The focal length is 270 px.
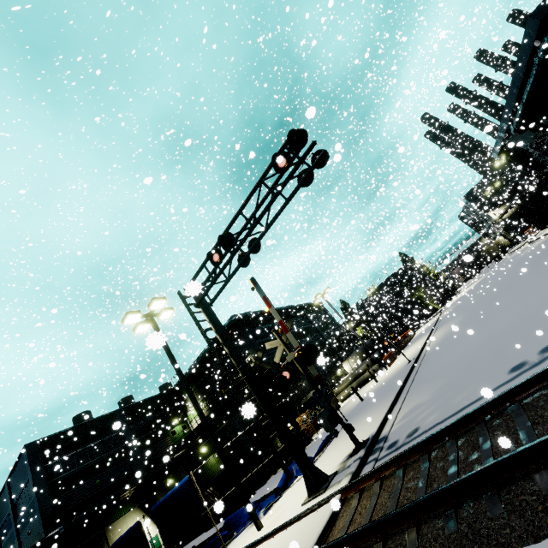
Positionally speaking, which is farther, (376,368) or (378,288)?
(378,288)

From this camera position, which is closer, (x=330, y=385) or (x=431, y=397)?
(x=431, y=397)

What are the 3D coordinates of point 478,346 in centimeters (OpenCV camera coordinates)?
(839, 297, 1126)

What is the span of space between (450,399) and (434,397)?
1392mm

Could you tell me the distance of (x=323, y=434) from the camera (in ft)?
67.8

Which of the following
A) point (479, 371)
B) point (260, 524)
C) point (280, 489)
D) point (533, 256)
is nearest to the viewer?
point (479, 371)

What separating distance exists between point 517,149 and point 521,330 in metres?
33.5

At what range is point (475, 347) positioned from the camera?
37.5ft

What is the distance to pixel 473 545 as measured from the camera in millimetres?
3275

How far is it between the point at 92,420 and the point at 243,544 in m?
29.3

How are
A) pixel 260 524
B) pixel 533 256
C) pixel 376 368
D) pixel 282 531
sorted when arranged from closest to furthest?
1. pixel 282 531
2. pixel 260 524
3. pixel 533 256
4. pixel 376 368

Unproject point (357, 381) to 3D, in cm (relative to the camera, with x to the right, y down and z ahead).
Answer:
(967, 1245, 3175)

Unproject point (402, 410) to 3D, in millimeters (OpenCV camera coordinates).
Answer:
(5176, 5522, 11078)

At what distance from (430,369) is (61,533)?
3130cm

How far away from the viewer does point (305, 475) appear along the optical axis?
8.77 m

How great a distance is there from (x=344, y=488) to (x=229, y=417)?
2594cm

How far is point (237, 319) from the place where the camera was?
3131 cm

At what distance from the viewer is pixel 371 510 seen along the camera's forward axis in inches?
218

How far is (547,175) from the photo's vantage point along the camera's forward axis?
99.6 feet

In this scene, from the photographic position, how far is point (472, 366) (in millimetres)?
9469

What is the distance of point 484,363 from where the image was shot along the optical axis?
8883 mm

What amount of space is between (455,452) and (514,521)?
88.2 inches

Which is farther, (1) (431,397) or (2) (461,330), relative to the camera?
(2) (461,330)
